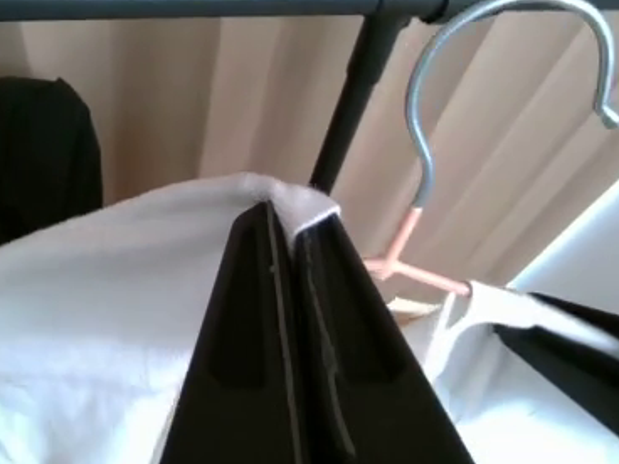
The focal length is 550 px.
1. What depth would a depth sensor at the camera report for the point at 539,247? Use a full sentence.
The point at 539,247 has a depth from the camera of 1.171 m.
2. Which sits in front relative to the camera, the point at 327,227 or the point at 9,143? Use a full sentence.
Looking at the point at 327,227 and the point at 9,143, what sits nearer the lens is the point at 327,227.
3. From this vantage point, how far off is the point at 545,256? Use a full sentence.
In this image, the depth of the point at 545,256 is roughly 1.220 m.
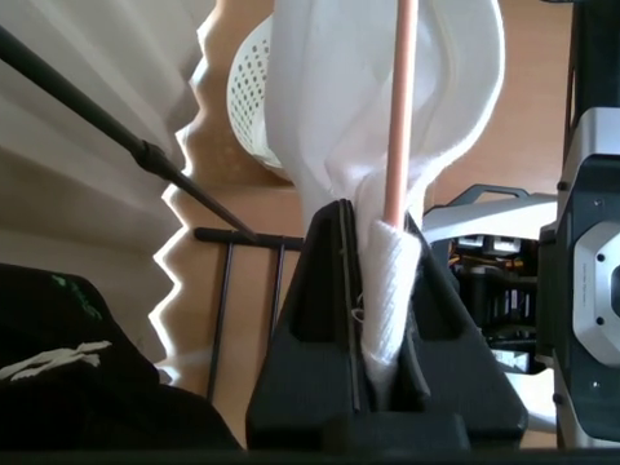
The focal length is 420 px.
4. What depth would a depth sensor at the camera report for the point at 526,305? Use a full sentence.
The point at 526,305 has a depth from the camera of 1.000 m.
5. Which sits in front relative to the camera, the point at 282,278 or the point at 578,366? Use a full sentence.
Looking at the point at 282,278 and the point at 578,366, what sits nearer the lens is the point at 578,366.
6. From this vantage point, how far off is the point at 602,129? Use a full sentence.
In this image, the depth of the point at 602,129 is roughly 0.399 m.
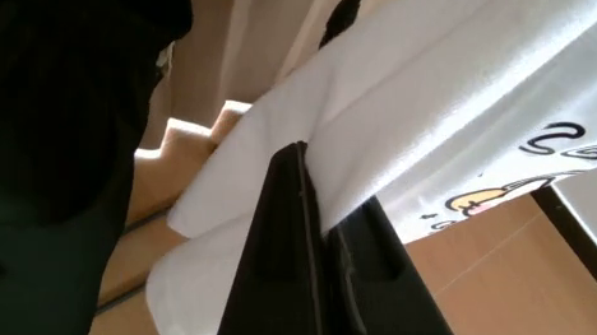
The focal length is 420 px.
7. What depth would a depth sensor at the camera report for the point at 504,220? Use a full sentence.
The point at 504,220 has a depth from the camera of 1.508 m.
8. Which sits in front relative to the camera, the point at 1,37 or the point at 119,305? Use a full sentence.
Looking at the point at 1,37 and the point at 119,305, what sits nearer the lens is the point at 1,37.
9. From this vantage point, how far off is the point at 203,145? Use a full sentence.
In this image, the depth of the point at 203,145 is roughly 1.320 m.
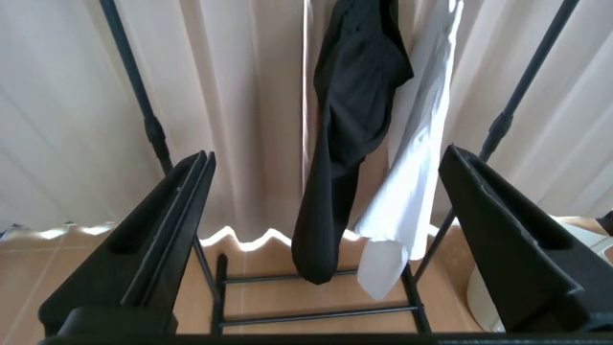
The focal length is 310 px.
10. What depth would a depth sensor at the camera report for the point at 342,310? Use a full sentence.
The point at 342,310 has a depth from the camera of 1.192 m.
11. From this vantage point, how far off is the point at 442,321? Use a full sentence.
In this image, the depth of the point at 442,321 is roughly 1.179 m.
